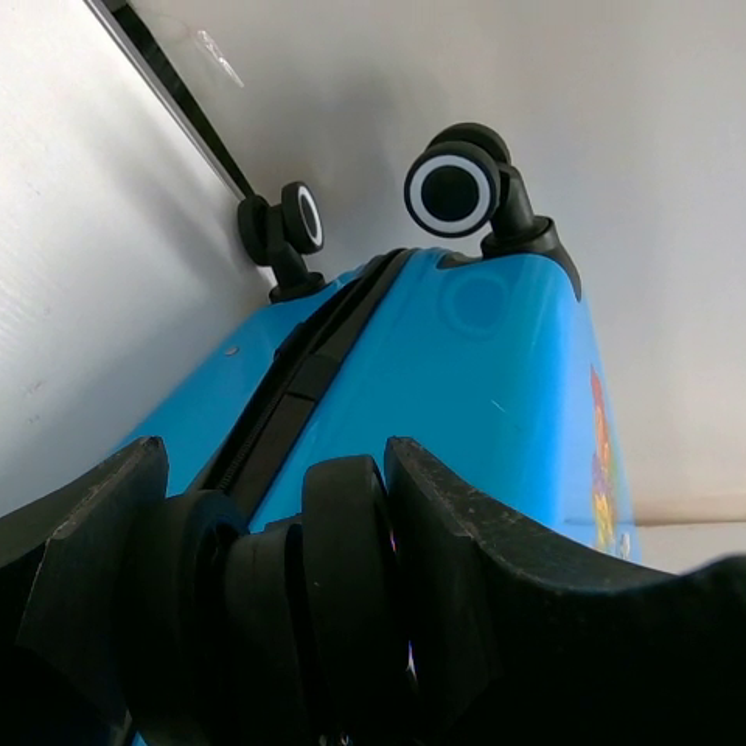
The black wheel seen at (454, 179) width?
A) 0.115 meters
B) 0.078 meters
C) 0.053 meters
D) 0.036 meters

C)

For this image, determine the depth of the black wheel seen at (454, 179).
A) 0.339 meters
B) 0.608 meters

A)

